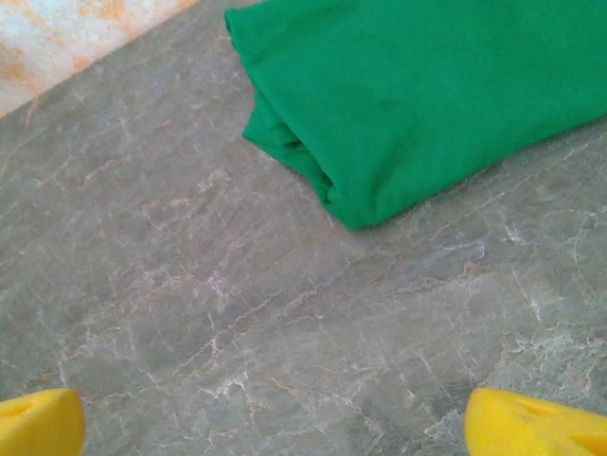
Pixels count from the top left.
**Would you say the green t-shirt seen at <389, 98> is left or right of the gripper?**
Right.

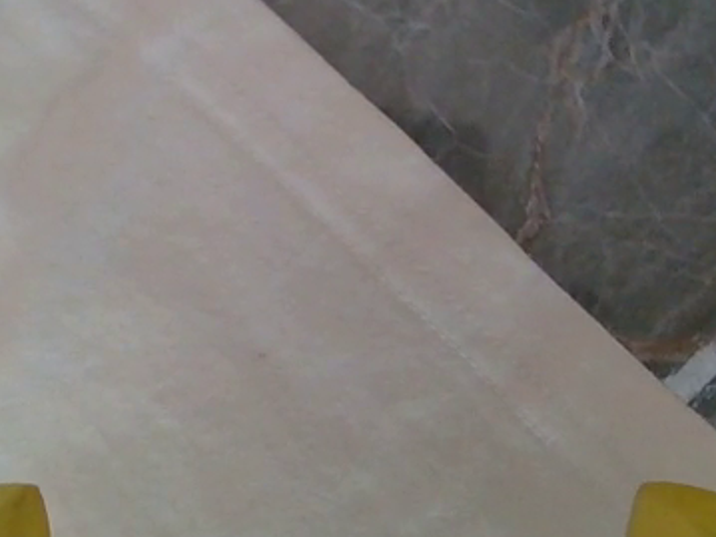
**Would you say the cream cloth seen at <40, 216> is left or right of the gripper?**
Left.

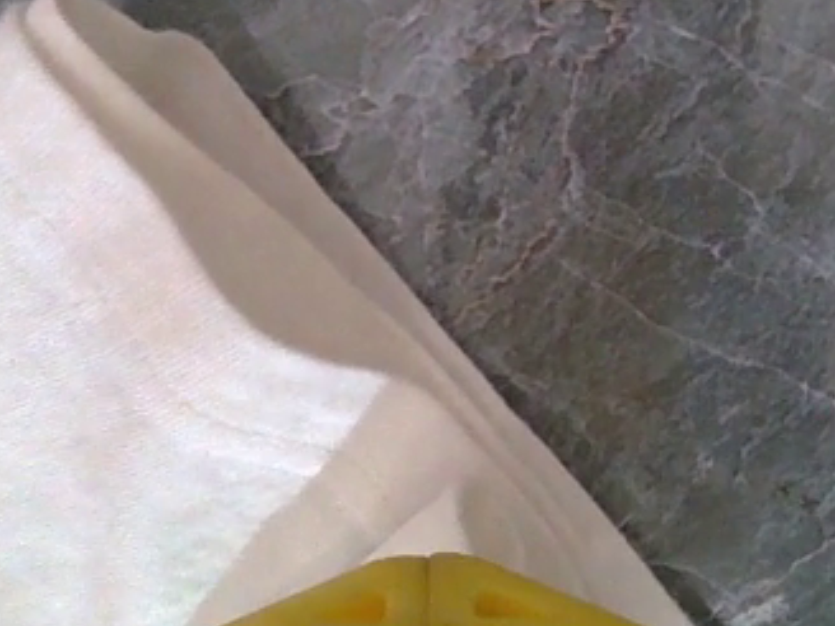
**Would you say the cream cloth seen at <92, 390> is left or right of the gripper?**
Left.

